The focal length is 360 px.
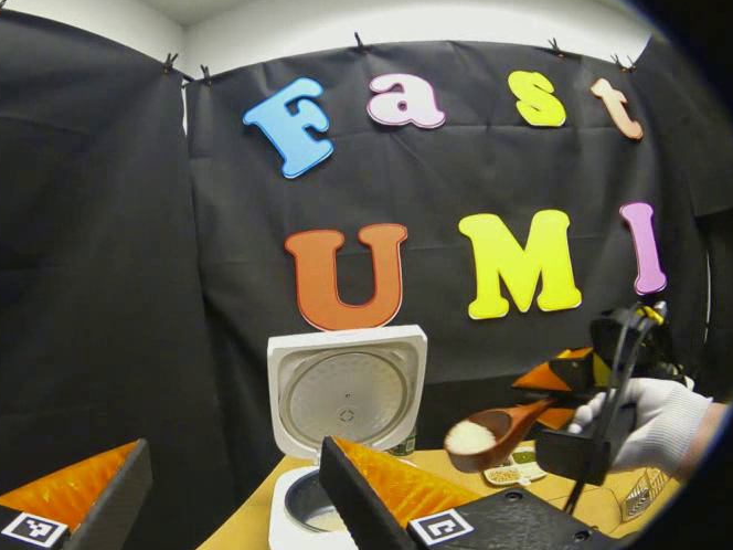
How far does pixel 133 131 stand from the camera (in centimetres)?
69.5

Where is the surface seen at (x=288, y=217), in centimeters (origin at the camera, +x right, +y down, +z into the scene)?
(-20.3, -17.8, 91.9)

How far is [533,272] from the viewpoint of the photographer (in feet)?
2.772

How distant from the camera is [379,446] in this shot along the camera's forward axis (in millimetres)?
527

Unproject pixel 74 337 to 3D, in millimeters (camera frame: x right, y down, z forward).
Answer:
(-558, 141, 502)

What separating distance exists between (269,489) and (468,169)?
0.963 m

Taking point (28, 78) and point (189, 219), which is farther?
point (189, 219)

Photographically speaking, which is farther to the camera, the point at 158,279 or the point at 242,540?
the point at 158,279

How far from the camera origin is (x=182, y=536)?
1.973ft

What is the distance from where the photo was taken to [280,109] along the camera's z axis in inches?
37.05

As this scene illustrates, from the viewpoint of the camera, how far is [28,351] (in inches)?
15.63

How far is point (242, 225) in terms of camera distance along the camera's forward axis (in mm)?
914

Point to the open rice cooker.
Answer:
[320,533]

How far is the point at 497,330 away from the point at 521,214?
0.336 metres

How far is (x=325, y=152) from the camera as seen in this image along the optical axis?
3.067 ft

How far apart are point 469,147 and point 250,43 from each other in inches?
47.25

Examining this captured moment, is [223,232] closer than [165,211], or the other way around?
[165,211]

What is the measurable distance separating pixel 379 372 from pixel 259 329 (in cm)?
49.2
